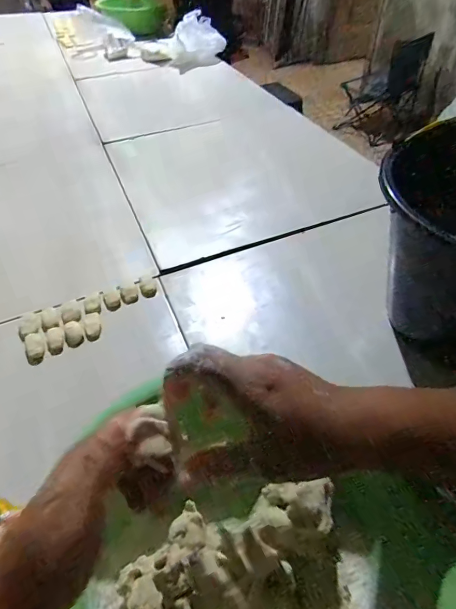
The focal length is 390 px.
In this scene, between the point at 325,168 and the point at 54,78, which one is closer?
the point at 325,168

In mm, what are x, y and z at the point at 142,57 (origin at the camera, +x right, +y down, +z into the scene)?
(-297, -859, 1369)

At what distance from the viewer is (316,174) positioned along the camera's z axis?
0.734 metres

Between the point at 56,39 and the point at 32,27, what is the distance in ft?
0.610

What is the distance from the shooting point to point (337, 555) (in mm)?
339

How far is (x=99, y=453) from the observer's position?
212mm

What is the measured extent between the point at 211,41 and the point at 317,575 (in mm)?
1534

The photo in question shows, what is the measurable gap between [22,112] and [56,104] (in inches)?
3.84

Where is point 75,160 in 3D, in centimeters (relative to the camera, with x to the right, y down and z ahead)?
(-34.0, -32.1, 87.4)

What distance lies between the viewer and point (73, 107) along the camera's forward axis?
1.087 meters

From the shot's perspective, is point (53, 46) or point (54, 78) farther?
point (53, 46)

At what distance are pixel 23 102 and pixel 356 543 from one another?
126.2 centimetres

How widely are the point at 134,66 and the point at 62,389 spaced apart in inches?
50.95

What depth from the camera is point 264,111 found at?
102.3 centimetres

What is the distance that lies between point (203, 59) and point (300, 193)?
0.874 m

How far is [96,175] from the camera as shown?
82.3 centimetres

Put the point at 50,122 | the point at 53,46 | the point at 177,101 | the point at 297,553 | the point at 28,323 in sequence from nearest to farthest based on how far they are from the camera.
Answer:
the point at 297,553 < the point at 28,323 < the point at 50,122 < the point at 177,101 < the point at 53,46

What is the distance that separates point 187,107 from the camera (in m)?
1.118

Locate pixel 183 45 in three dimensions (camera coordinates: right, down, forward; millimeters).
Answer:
(-148, -853, 1300)

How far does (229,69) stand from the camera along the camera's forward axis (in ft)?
4.126

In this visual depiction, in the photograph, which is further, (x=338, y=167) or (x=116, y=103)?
(x=116, y=103)

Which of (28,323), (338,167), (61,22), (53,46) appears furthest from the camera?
(61,22)

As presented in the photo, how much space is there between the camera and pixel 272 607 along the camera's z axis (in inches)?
11.91
